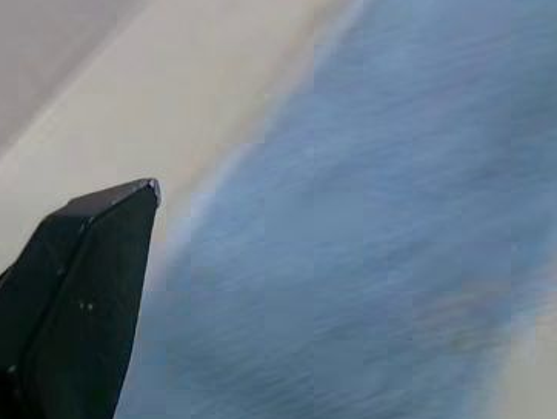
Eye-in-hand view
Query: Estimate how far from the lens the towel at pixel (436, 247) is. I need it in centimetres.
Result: 17.8cm
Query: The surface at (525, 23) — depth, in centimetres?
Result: 22.0cm
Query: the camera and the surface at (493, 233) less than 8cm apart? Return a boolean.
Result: False
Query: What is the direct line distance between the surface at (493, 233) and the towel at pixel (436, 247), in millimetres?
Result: 17mm
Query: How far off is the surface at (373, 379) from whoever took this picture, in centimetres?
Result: 16.4cm
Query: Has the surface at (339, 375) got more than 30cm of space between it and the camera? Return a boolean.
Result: False
